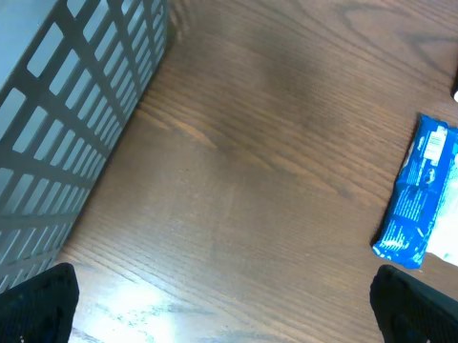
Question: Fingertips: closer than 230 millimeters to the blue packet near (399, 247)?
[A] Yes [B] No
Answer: [B]

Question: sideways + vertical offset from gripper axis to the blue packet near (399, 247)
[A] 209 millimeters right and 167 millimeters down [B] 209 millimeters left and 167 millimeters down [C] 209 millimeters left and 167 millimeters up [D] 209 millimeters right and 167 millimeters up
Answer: [A]

